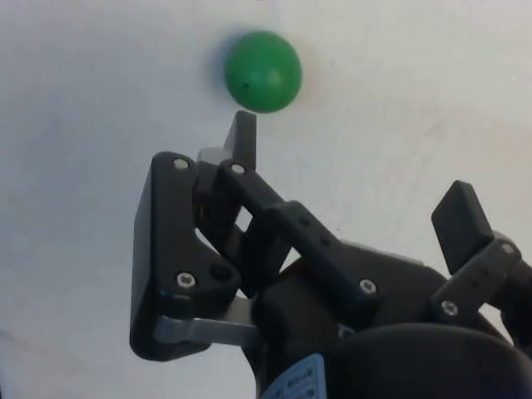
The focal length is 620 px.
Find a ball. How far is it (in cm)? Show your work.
Position in the image: (264, 71)
Endpoints: (223, 71), (302, 71)
Size in pixels = 302 - 223 = 79 px
True size ≈ 4.3 cm
Distance from the camera = focal length * true size / size in pixels = 620 * 4.3 / 79 = 33.7 cm
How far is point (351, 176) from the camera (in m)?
0.424
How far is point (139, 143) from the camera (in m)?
0.404
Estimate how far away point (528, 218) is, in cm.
45.3
